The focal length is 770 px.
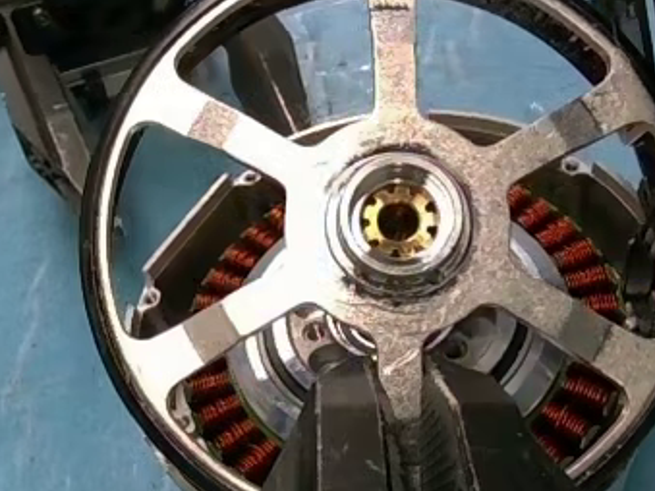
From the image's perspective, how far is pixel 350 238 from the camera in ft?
0.310

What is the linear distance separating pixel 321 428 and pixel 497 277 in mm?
32

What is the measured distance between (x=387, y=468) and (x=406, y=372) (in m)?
0.022

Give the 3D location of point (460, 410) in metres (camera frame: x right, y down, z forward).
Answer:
(0.013, 0.017, 0.076)

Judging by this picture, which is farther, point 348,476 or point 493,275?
point 493,275

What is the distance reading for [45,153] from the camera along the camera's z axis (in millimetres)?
189

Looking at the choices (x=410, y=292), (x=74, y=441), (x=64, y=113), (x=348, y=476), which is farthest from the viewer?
(x=64, y=113)

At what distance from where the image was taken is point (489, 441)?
0.072 m

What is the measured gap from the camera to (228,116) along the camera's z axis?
0.096 m

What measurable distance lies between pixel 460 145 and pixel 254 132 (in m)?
0.026

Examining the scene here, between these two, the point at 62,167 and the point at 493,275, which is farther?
the point at 62,167

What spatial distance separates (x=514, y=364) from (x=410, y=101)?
39mm

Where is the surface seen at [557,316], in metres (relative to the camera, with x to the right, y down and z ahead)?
(0.028, 0.009, 0.094)

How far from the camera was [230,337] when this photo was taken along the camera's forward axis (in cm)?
9.5

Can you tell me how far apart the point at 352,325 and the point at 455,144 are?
0.085 ft

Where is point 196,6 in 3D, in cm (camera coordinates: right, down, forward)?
(-1.6, -3.0, 9.8)

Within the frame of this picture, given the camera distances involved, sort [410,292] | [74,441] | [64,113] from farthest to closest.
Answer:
[64,113] → [74,441] → [410,292]

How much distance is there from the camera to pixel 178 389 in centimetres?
9.9

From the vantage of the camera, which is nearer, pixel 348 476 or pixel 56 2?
pixel 348 476

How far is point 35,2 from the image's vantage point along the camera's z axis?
0.209m

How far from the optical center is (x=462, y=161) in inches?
3.80

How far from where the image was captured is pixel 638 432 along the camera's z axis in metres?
0.094

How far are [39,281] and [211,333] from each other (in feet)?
0.427
